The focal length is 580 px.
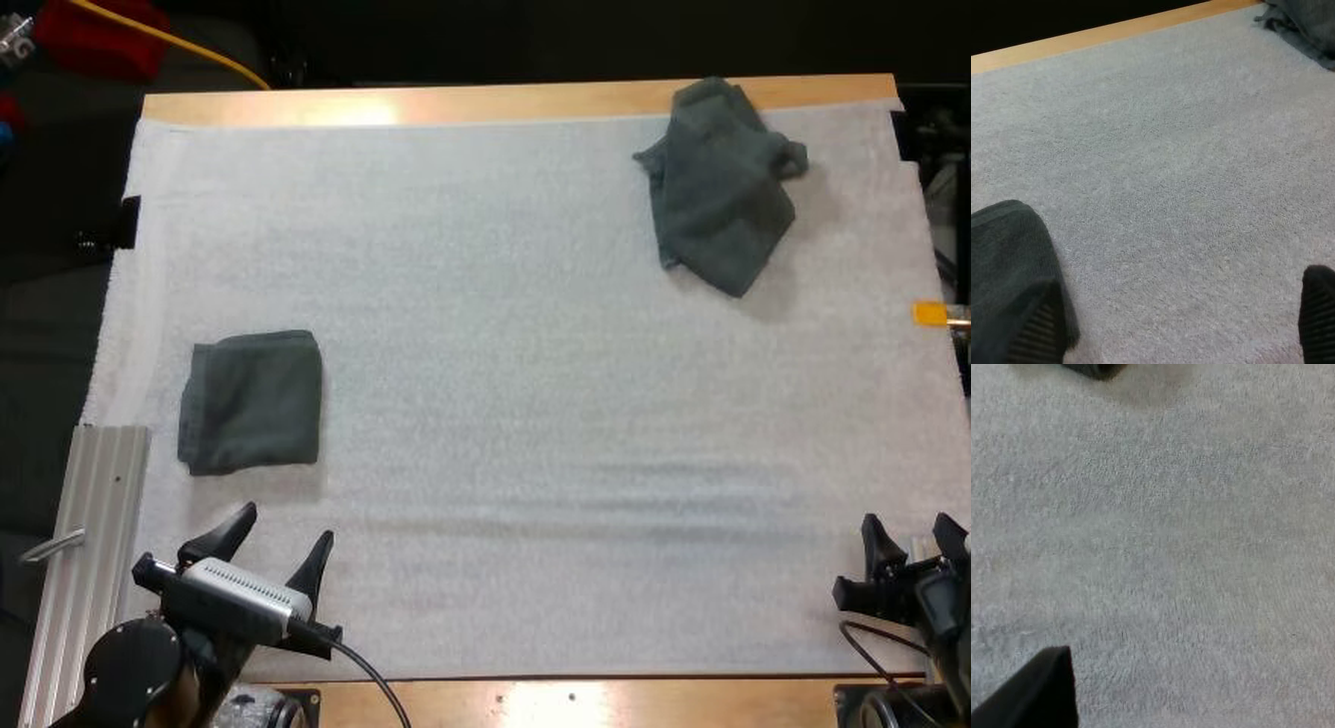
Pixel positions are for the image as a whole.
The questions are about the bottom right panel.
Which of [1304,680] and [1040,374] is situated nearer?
[1304,680]

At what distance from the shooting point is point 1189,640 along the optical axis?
31.1 centimetres

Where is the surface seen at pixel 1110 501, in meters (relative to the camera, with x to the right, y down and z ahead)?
(-0.027, -0.029, 0.378)

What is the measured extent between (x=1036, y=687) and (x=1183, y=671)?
21.5 cm

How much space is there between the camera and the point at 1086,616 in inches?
13.07

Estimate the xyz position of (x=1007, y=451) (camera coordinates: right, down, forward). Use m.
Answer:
(-0.105, -0.069, 0.426)

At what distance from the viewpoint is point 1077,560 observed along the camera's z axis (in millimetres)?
356

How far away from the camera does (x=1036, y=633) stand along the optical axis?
0.33m

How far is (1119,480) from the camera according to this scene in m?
0.39

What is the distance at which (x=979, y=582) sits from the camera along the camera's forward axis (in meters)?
0.36

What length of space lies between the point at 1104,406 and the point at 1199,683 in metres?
0.23

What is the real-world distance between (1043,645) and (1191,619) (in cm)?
8.4

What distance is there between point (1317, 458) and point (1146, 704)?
18.7 cm

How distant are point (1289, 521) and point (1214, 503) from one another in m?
0.05

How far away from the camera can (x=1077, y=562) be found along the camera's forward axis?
1.164ft

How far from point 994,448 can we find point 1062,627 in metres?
0.17

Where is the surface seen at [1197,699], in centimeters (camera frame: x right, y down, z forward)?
(2.3, 7.7, 29.1)

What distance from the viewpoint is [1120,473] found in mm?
391

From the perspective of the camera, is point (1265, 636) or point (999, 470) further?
point (999, 470)

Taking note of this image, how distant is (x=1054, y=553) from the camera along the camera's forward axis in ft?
1.19

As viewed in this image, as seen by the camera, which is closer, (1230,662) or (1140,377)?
(1230,662)
